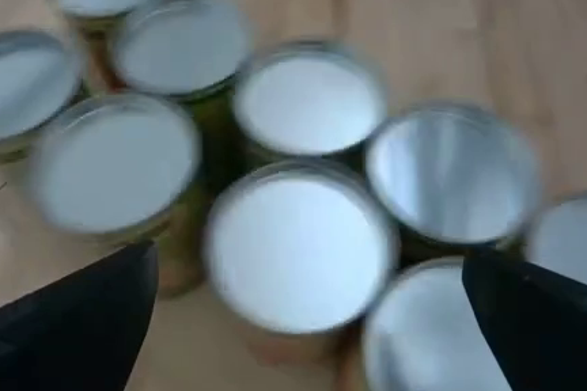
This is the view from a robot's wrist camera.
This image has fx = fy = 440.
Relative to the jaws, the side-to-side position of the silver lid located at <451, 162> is 5.8 cm right.
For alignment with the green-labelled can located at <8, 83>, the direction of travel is left.
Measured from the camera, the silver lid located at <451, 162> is 17.6 cm away.
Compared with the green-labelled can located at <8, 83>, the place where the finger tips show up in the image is lower.
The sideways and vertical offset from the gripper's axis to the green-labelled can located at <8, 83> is 13.3 cm left and 3.4 cm up.
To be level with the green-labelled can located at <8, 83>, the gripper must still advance 10.3 cm.
